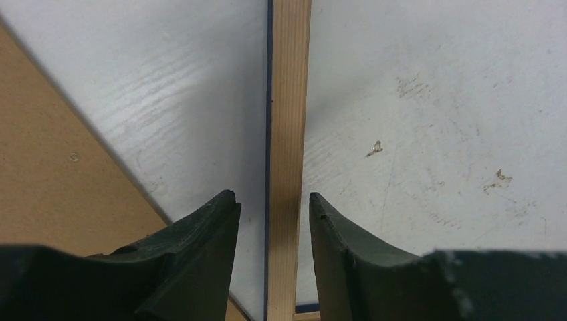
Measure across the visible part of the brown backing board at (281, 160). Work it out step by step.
Actual span ≈ 1.6 cm
Edges: (270, 160), (302, 160)
Apparent span = 302 - 270 = 32 px
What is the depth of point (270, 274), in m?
0.16
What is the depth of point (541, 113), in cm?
18.1
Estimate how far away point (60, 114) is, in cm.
13.0
